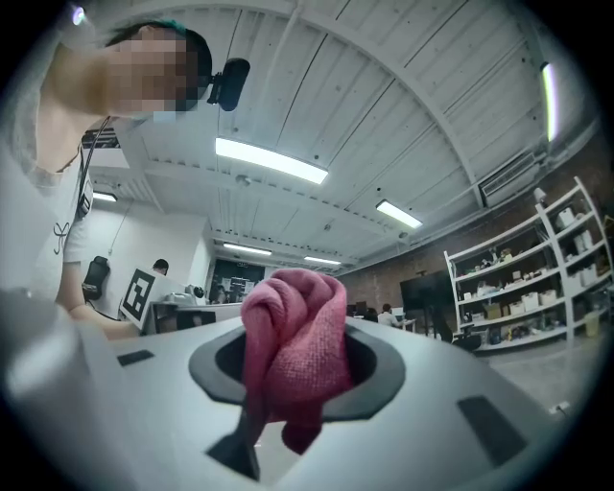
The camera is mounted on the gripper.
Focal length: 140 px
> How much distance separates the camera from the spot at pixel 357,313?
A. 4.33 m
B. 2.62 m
A.
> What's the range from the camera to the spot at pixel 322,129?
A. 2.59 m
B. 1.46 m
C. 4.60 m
B.
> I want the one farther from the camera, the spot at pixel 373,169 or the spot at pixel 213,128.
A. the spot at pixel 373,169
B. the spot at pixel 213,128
A.
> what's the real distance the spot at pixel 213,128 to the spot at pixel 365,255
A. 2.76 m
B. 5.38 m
B.
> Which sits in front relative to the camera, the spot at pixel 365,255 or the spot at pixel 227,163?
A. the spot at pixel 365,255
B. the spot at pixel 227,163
B.
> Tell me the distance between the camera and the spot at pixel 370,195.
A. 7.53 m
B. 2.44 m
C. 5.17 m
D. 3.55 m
B.
